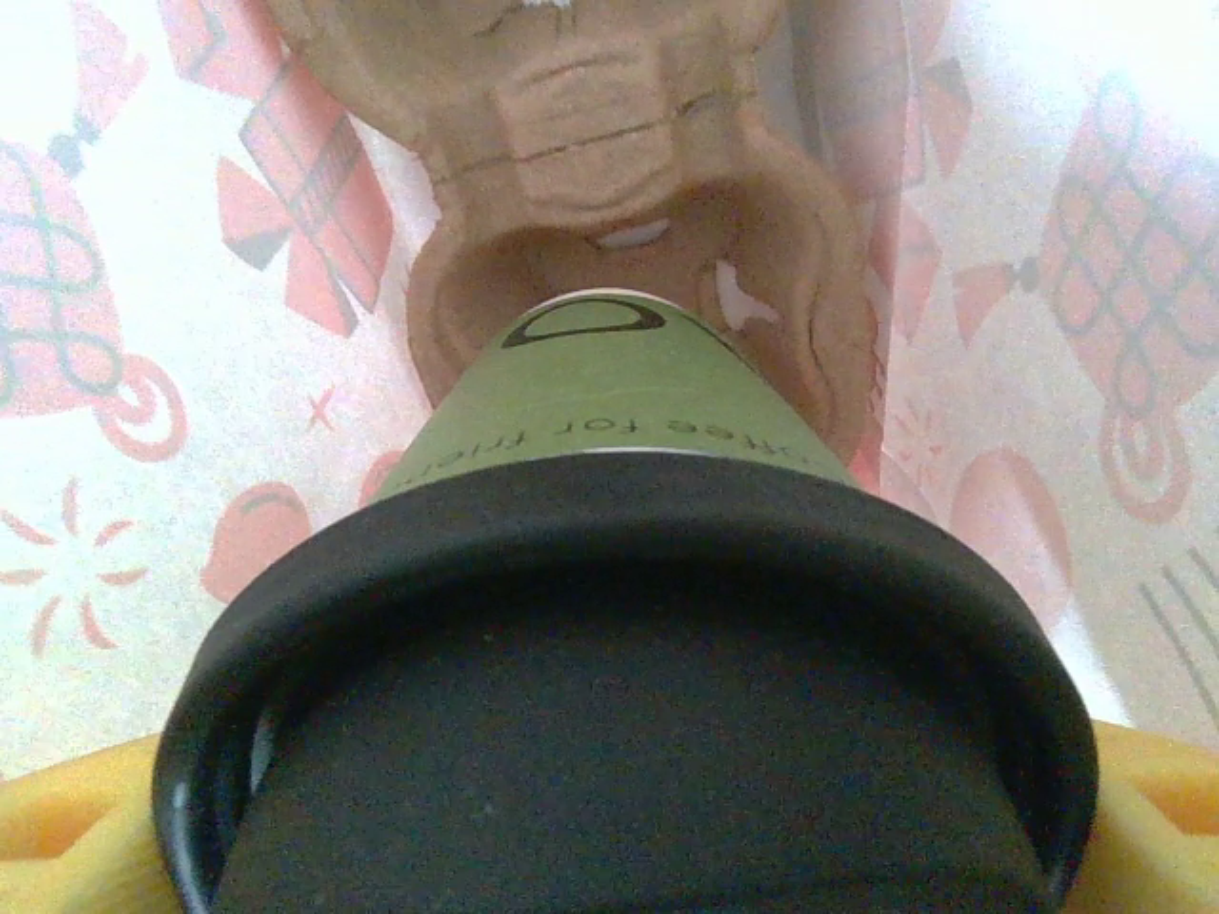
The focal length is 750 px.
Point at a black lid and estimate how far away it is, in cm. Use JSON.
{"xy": [751, 690], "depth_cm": 5.4}
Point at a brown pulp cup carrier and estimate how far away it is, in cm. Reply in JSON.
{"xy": [578, 124], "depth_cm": 13.4}
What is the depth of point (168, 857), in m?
0.062
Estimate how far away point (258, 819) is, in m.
0.061
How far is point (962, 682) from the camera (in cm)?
6.6
